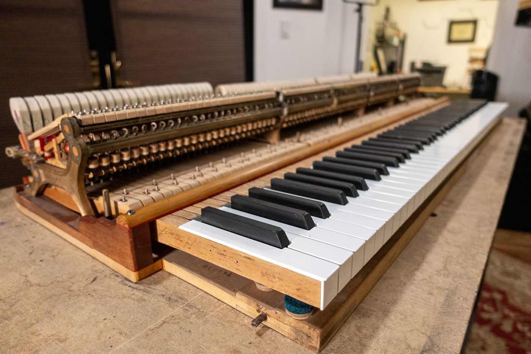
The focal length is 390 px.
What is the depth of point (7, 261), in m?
0.446
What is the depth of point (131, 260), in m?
0.394
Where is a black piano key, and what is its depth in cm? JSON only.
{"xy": [245, 227], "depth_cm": 35.0}
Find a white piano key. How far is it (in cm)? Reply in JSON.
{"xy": [274, 257], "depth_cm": 31.1}
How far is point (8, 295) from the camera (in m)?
0.390
